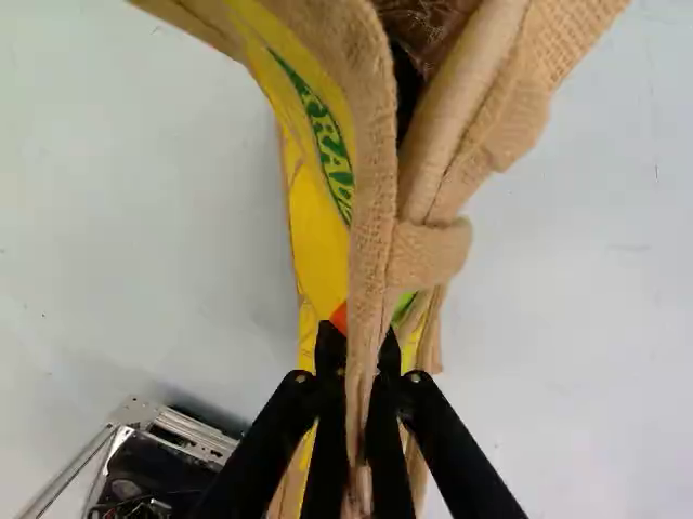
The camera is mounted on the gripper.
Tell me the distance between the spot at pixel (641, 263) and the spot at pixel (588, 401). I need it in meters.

0.303

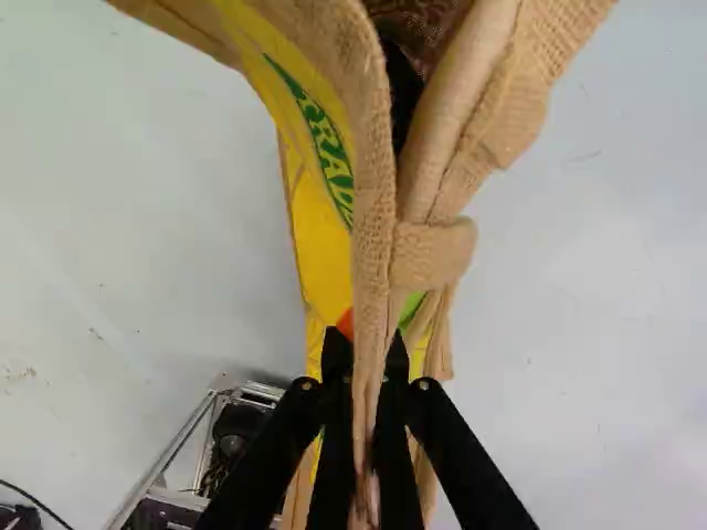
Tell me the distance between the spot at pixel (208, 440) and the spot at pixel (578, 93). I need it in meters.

1.013

